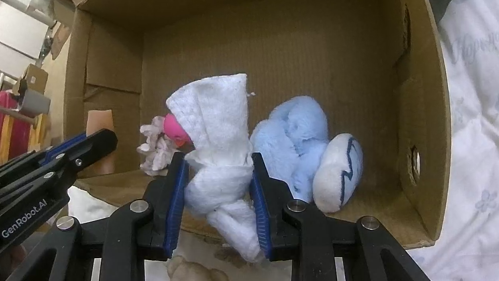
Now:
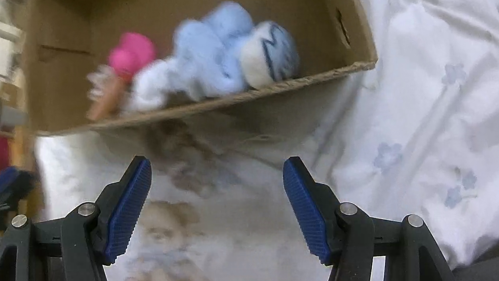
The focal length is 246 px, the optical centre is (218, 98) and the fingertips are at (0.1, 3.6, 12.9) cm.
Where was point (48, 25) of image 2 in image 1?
[94, 60]
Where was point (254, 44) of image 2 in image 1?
[331, 174]
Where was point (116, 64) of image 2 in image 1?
[171, 128]
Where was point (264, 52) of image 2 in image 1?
[341, 187]
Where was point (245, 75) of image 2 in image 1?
[315, 199]
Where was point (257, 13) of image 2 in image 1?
[331, 110]
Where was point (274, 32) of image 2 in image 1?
[350, 153]
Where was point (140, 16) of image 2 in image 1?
[200, 67]
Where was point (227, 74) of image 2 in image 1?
[296, 189]
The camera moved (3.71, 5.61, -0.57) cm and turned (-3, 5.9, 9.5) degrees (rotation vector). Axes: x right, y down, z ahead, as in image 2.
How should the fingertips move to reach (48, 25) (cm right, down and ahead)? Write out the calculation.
In image 1: (94, 60)
Lens distortion: too large to triangulate
Depth ≈ 22.6 cm
Right of the camera ≈ -19.9 cm
Down from the camera ≈ -8.4 cm
Offset = (right, down, depth) - fingertips = (-19.9, -8.4, 22.6) - (0.1, 3.6, 12.9) = (-20.0, -12.0, 9.7) cm
Would closing now pinch that exact spot? no
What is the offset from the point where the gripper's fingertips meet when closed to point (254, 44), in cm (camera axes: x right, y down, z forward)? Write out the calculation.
In image 1: (331, 174)
Lens distortion: large, but it has little effect on this depth
With the camera's turn undone = (331, 174) rotated by (3, -5.9, -9.5) degrees = (310, 141)
Disparity in y = 141 - 44 = 97 px
Pixels from centre = 141 - 98 = 43 px
Depth = (focal length × move down - pixels from centre × move ahead) / disparity = (246 × 5.61 - 43 × (-0.57)) / 97 = (1380.06 - (-24.51)) / 97 = 1404.57 / 97 = 14.5 cm
Right of the camera = (x - centre x) × depth / focal length = (254 - 218) × 14.5 / 246 = 2.1 cm
Down from the camera = (y - centre y) × depth / focal length = (44 - 98) × 14.5 / 246 = -3.2 cm
Offset = (right, down, depth) - fingertips = (2.1, -3.2, 14.5) - (0.1, 3.6, 12.9) = (2.0, -6.8, 1.6) cm
Would closing now pinch that exact spot? no
